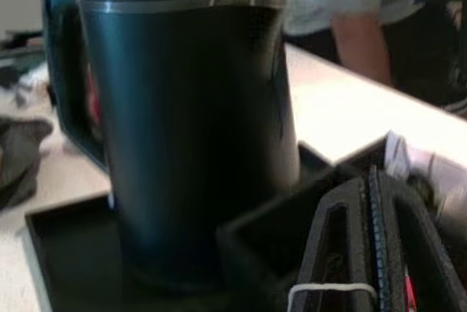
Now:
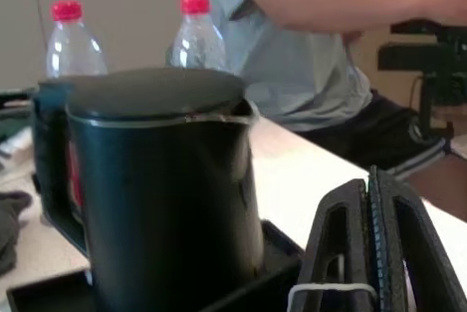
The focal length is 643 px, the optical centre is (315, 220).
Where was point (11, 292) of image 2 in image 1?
[30, 217]
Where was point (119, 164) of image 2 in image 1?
[137, 57]
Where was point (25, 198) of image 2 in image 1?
[46, 126]
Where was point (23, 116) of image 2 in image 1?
[45, 53]
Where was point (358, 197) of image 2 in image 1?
on the gripper
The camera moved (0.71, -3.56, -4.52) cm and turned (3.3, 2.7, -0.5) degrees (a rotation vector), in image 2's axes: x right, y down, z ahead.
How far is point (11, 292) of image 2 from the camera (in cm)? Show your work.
In image 1: (30, 217)
Lens distortion: small
Without the rotation = (30, 217) rotated by (-3.3, -2.7, 0.5) degrees = (-8, 252)
Shift in y = 252 - 292 = -40 px
Pixels from centre = 252 - 220 = 32 px
Depth = (focal length * move down - pixels from centre * move ahead) / shift = (643 * (-3.56) - 32 * (-4.52)) / (-40) = (-2289.08 - (-144.64)) / (-40) = -2144.44 / (-40) = 53.6 cm
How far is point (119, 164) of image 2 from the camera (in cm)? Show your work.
In image 1: (137, 57)
Lens distortion: small
Without the rotation = (137, 57) rotated by (-3.3, -2.7, 0.5) degrees = (108, 92)
Shift in y = 92 - 164 = -72 px
Pixels from centre = 92 - 220 = -128 px
Depth = (focal length * move down - pixels from centre * move ahead) / shift = (643 * (-3.56) - (-128) * (-4.52)) / (-72) = (-2289.08 - 578.56) / (-72) = -2867.64 / (-72) = 39.8 cm
